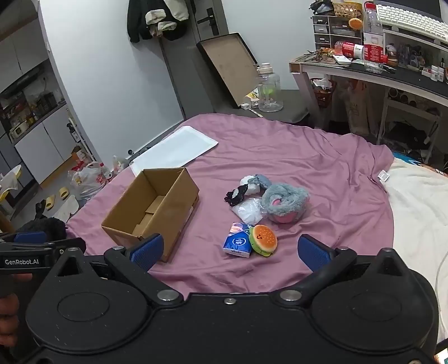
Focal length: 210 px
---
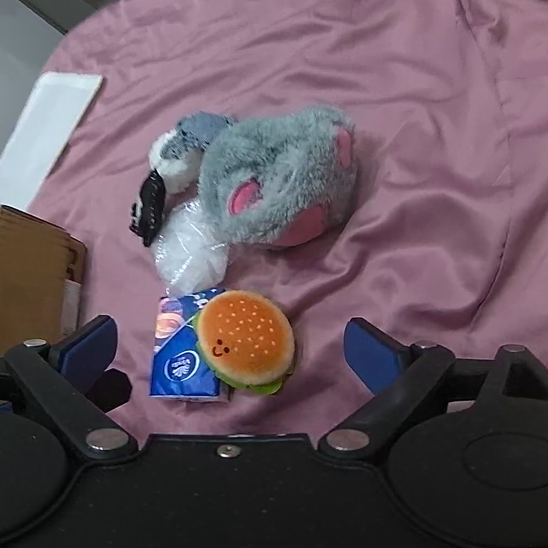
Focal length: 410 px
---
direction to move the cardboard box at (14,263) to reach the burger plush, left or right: right
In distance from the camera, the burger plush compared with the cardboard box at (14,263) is closer.
